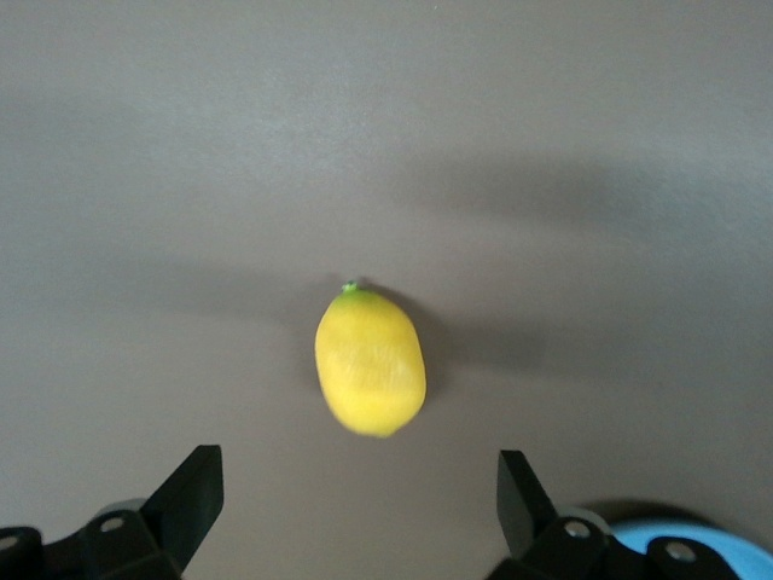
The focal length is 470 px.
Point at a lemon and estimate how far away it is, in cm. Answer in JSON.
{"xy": [370, 363], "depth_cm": 25.7}
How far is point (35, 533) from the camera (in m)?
0.110
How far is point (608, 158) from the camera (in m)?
0.267
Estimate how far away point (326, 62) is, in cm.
26.5
